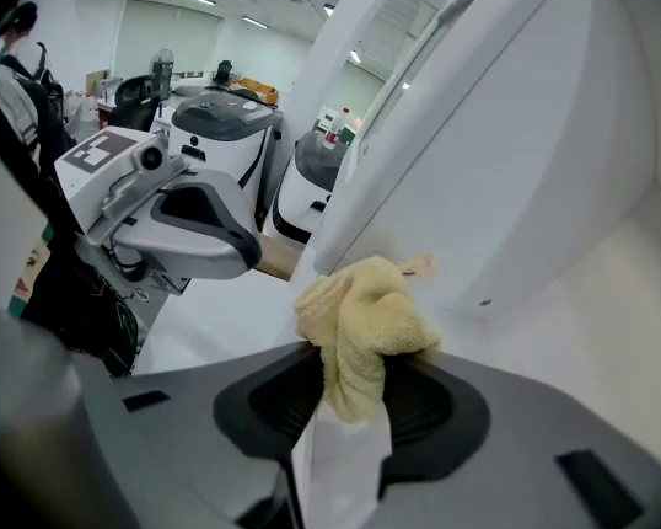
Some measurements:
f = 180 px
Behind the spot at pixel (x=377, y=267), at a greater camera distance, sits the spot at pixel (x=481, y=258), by 2.3 cm.
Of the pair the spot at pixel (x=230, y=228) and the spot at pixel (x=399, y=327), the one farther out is the spot at pixel (x=230, y=228).
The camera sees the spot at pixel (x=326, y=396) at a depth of 9.5 cm.
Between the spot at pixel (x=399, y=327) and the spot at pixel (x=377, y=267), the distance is 3.7 cm.
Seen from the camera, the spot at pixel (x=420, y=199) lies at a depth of 9.7 cm.
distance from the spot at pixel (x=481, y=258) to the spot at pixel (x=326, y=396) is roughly 15.2 cm
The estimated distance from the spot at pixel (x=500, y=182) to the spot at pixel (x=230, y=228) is 16.1 cm.
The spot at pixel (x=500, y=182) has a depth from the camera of 7.6 cm.
